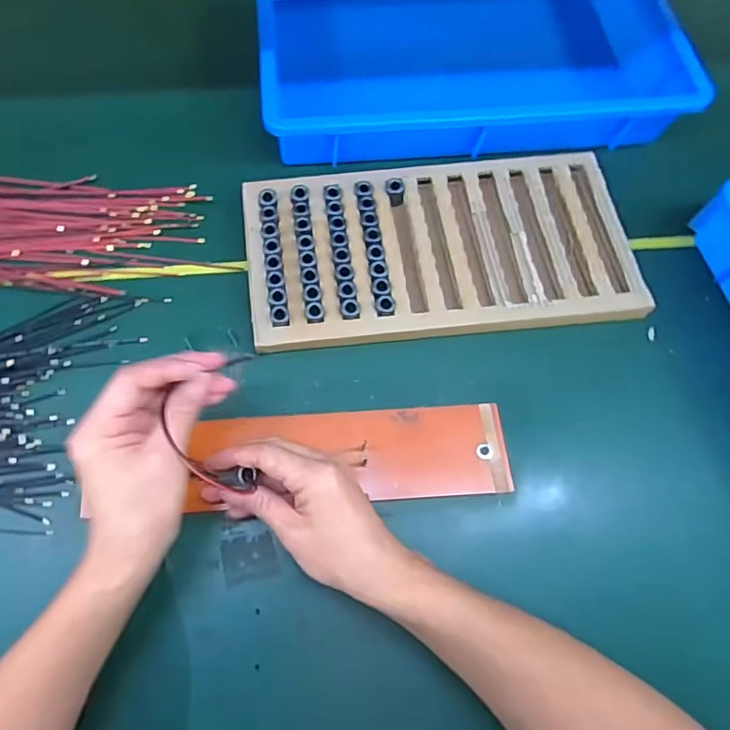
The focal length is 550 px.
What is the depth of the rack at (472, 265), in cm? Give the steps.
Endpoints: (246, 267), (626, 234)
Real span ≈ 36.7 cm
Apparent span = sqrt((626 - 246)^2 + (267 - 234)^2) = 381 px
Depth = focal length * real span / apparent span = 550 * 36.7 / 381 = 53.0 cm
